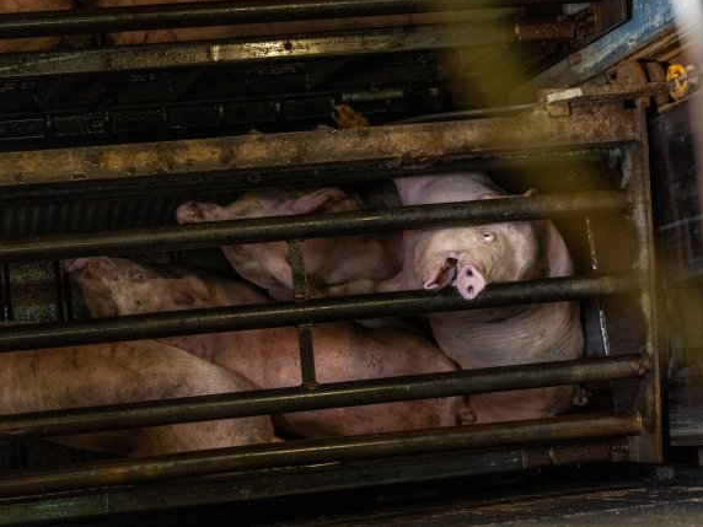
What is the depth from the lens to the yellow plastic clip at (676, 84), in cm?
449.6
